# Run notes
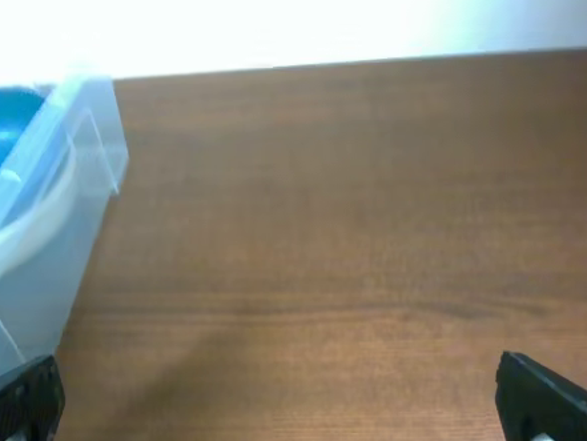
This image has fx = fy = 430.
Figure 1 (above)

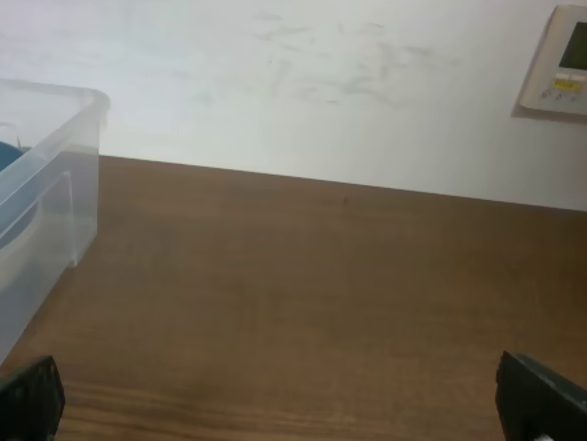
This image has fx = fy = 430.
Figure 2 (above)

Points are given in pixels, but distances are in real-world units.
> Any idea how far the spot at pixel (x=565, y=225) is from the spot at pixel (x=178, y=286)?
around 0.536 m
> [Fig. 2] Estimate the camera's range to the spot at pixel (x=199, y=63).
around 0.551 m
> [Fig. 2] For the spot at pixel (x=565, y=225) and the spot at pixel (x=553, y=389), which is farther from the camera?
the spot at pixel (x=565, y=225)
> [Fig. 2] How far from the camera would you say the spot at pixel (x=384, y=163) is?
around 0.629 m
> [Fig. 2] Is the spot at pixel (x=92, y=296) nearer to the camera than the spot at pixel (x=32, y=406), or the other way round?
the spot at pixel (x=32, y=406)
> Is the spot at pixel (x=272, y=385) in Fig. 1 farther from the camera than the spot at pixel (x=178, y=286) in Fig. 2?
no
